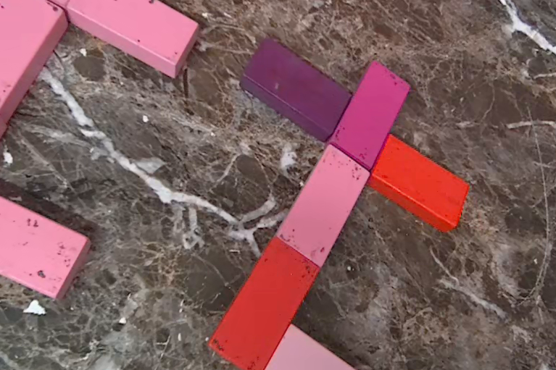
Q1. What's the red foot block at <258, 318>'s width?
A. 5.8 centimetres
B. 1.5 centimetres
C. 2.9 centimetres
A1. C

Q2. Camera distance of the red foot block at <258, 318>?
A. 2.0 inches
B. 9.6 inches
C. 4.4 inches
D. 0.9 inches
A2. B

